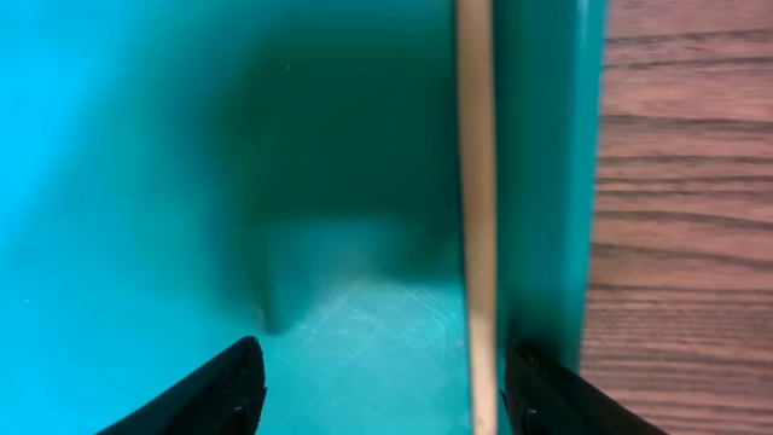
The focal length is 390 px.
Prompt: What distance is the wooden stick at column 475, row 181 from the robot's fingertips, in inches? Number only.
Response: 1.9

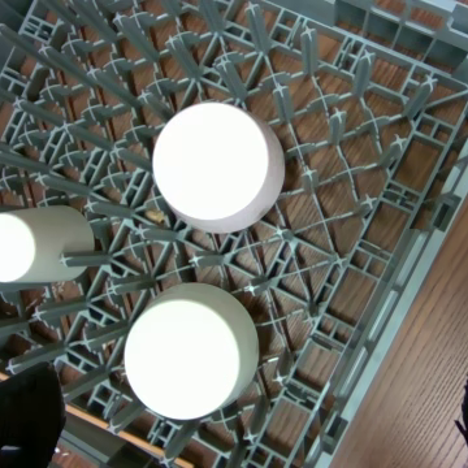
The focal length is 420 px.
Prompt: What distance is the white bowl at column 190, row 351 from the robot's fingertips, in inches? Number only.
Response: 10.3

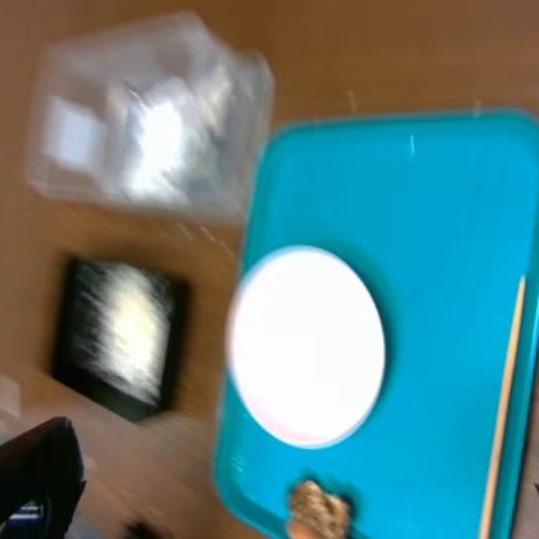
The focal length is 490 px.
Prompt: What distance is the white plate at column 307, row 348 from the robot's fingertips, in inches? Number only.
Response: 14.9

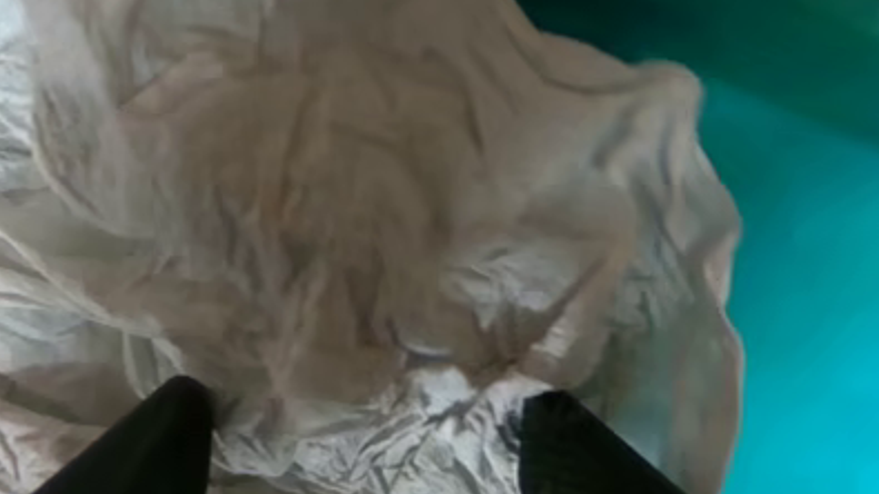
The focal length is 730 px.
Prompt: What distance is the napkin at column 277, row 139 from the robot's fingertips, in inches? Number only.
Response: 1.6

